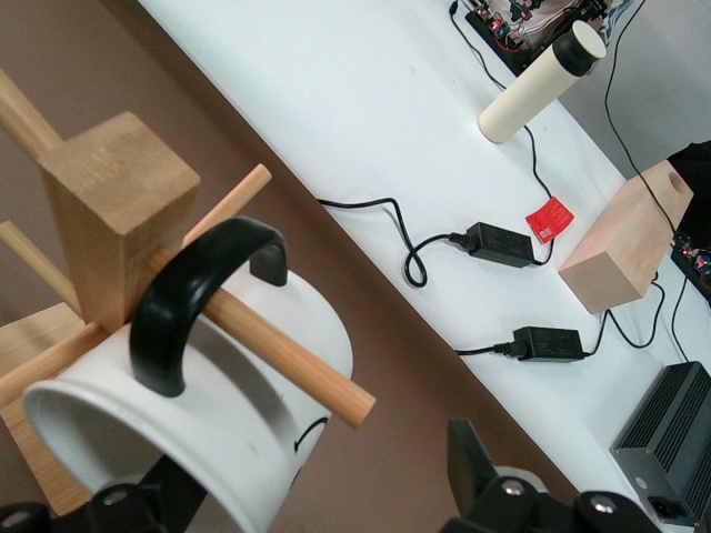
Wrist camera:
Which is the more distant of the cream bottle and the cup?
cream bottle
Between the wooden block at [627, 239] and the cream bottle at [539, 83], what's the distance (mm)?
287
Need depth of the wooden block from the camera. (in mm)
691
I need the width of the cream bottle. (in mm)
67
